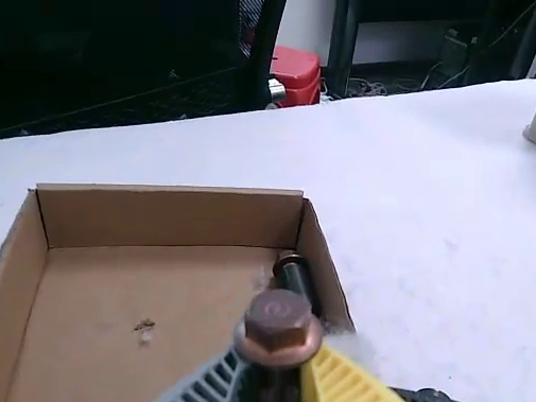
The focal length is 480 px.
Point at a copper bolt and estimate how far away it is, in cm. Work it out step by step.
Pixel: (279, 333)
Endpoints: (245, 313), (317, 349)
Size in pixels = sqrt((317 - 245)^2 + (349 - 313)^2) = 80 px
Physical size ≈ 1.9 cm
Distance from the camera = focal length * physical size / size in pixels = 480 * 1.9 / 80 = 11.4 cm
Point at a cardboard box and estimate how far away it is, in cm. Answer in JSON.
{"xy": [102, 265], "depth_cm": 27.6}
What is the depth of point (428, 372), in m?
0.250
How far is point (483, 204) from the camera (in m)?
0.361
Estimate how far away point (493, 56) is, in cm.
164.4
